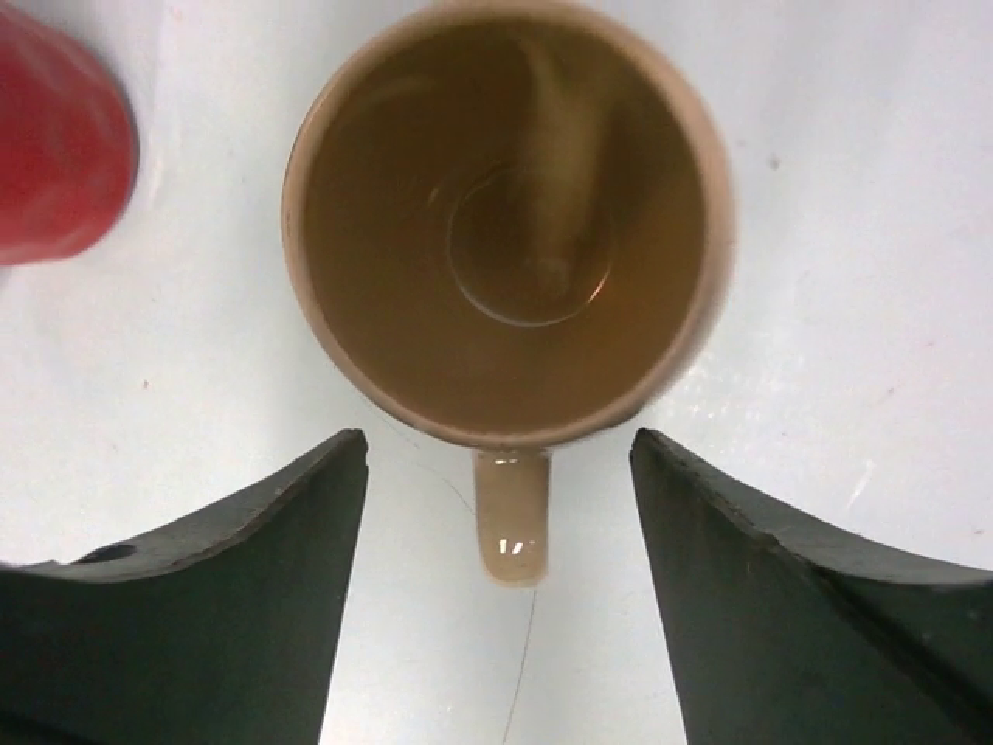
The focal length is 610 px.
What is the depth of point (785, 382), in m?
0.198
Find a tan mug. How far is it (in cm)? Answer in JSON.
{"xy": [508, 210], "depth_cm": 19.2}
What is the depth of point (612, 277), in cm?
18.9
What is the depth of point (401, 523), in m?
0.226
